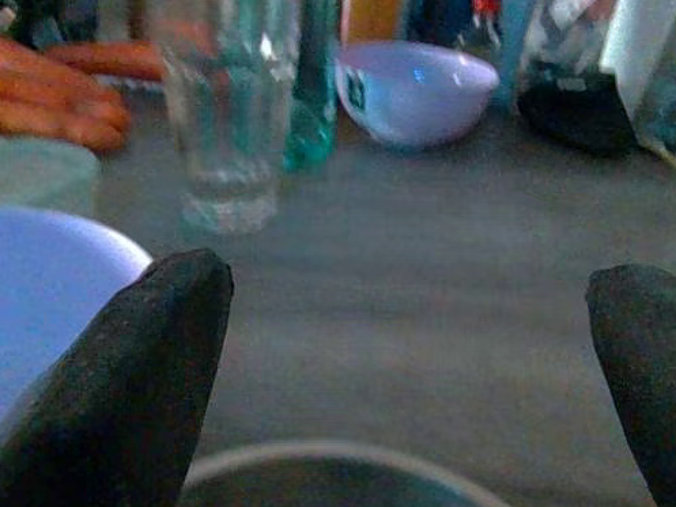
**Distance of pixel 182,95 from the lens?
A) 28 cm
B) 14 cm**
A

**Is it pixel 406,219 or pixel 516,460 that's farther from the camera?
A) pixel 516,460
B) pixel 406,219**
B

**How far is pixel 484,318 from where the picture was taken?
A) 14 cm
B) 27 cm**
B

**Depth reading at pixel 283,468?
A) 16 cm
B) 10 cm**
A

**For the log: distance between pixel 182,95 and pixel 406,219?
A) 15 cm
B) 9 cm**
A

